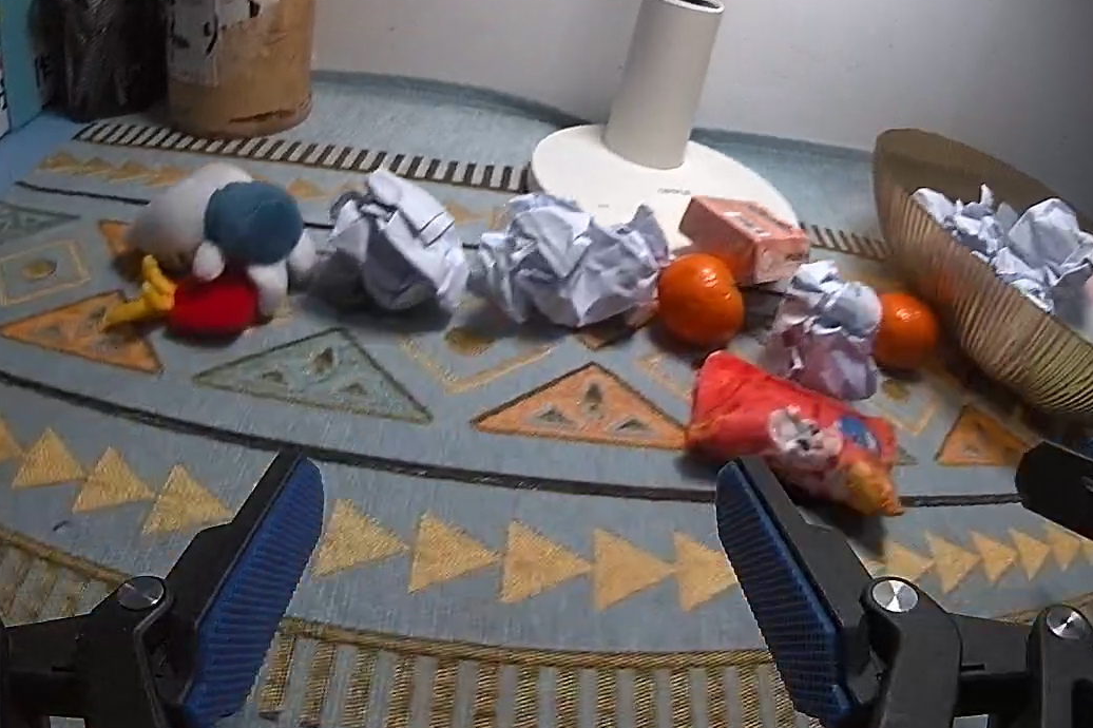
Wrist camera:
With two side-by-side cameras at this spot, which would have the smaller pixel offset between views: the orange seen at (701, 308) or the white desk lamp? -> the white desk lamp
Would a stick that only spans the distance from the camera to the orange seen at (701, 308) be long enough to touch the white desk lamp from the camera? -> no
